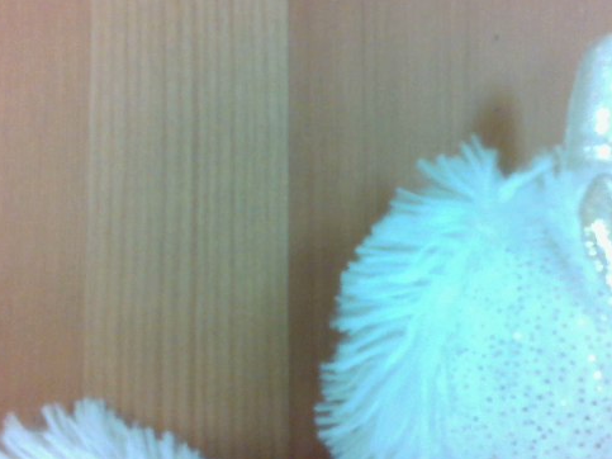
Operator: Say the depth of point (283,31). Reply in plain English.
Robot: The depth of point (283,31) is 18.2cm.
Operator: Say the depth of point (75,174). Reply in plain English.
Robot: The depth of point (75,174) is 17.4cm.
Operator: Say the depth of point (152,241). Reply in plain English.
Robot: The depth of point (152,241) is 17.4cm.
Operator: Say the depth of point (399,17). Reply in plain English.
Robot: The depth of point (399,17) is 18.5cm.
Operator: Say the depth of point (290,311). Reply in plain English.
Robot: The depth of point (290,311) is 17.5cm.
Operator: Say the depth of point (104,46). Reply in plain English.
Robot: The depth of point (104,46) is 17.9cm.
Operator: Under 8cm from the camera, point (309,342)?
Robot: no
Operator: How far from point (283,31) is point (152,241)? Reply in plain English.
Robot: Point (152,241) and point (283,31) sit about 5.8cm from each other.
